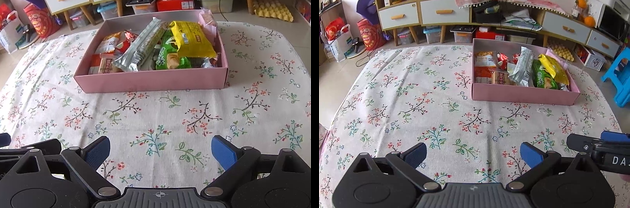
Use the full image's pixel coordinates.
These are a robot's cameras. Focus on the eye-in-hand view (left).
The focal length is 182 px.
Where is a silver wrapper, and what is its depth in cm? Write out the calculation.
Location: (140, 48)
Edge pixels: (135, 39), (151, 53)
Apparent size = √((151 − 135)² + (53 − 39)²) = 21 px
Real size ≈ 3.6 cm
Depth = focal length × real size ÷ apparent size = 182 × 3.6 ÷ 21 = 31.2 cm
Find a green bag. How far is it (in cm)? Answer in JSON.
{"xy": [170, 57], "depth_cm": 28.3}
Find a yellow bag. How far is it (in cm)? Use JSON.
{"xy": [191, 38], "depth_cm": 27.5}
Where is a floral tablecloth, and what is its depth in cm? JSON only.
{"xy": [161, 121], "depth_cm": 26.0}
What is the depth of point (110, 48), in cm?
33.8
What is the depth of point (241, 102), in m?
0.257
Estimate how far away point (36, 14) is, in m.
1.131
